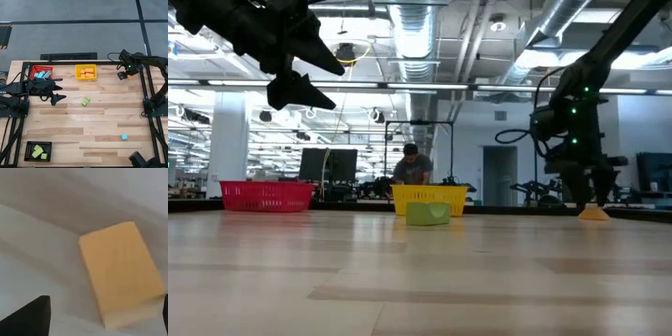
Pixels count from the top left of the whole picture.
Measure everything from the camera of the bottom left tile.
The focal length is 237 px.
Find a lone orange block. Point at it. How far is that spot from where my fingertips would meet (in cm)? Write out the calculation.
Where the fingertips would meet: pixel (108, 305), depth ≈ 10.9 cm
Lone orange block: pixel (122, 271), depth ≈ 11.4 cm
Ahead = object depth - fingertip depth = 11.4 - 10.9 = 0.5 cm
Right of the fingertips ≈ 0.7 cm
Down from the fingertips ≈ -1.5 cm
Straight-line distance = sqrt(ahead^2 + right^2 + down^2) = sqrt(0.5^2 + 0.7^2 + (-1.5)^2) = 1.7 cm
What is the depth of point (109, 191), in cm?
11.8
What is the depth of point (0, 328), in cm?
7.2
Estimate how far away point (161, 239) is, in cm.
12.9
